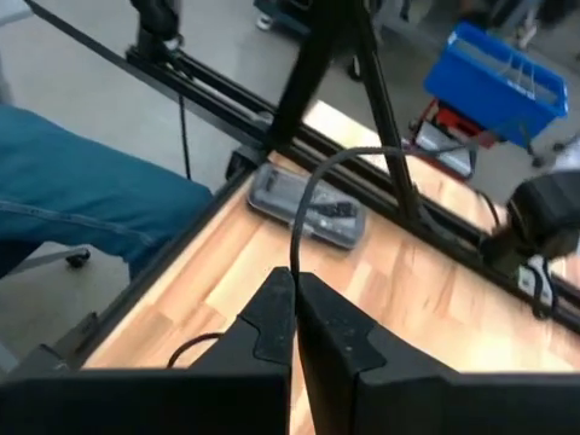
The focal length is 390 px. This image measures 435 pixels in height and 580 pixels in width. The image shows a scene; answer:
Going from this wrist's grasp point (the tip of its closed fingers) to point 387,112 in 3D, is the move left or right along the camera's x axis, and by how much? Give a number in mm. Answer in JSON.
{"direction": "right", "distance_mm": 116}

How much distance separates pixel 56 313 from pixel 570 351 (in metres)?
1.087

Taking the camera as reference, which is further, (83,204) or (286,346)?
(83,204)

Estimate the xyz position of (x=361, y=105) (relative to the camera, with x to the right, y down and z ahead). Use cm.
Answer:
(39.1, -61.6, 219.4)

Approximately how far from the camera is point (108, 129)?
4.771ft

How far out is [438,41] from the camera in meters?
2.172

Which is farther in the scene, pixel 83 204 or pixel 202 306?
pixel 83 204

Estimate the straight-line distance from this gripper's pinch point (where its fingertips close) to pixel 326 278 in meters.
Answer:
0.379

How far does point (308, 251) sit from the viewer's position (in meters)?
0.497

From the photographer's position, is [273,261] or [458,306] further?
[458,306]

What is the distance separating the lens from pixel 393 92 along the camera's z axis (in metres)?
2.423

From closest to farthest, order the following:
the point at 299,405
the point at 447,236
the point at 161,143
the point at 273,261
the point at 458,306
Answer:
the point at 299,405 → the point at 273,261 → the point at 458,306 → the point at 447,236 → the point at 161,143

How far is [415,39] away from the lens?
2.187m

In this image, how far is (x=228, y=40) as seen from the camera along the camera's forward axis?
84.42 inches

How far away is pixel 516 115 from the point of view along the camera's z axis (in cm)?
173.4

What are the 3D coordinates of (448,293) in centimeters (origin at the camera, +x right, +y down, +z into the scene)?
(21.1, 10.1, 53.9)

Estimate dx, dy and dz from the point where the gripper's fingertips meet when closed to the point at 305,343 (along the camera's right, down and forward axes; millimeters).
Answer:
(2, 10, -19)

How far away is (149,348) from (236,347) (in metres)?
0.336

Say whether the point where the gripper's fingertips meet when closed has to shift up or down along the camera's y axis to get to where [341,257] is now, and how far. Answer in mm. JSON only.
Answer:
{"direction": "down", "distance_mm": 33}

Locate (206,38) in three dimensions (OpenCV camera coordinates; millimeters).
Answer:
(-456, -969, 2078)

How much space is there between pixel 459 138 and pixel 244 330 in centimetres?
215.4

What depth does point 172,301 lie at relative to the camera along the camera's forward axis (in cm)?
39.3

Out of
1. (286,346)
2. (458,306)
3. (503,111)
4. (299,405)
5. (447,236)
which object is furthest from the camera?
(503,111)

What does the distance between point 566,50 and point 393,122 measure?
13.576ft

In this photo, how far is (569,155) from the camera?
1.510 meters

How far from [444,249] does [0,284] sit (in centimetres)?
107.0

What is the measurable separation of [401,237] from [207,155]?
1.132 metres
